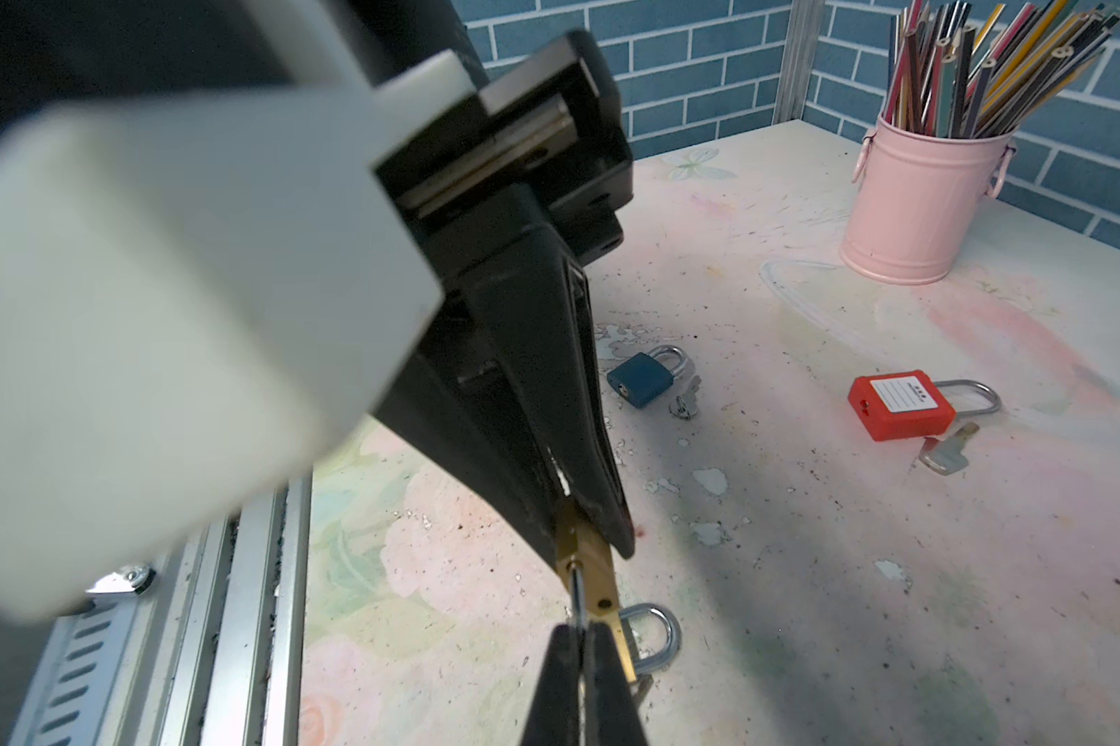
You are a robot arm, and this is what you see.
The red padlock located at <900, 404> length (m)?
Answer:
~0.099 meters.
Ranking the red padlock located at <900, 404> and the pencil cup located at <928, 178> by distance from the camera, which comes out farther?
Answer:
The pencil cup.
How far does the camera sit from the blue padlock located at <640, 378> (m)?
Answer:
~0.351 meters.
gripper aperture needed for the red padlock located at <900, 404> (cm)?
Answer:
~4.1 centimeters.
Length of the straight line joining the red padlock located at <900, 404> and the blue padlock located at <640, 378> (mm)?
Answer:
~167 millimeters.
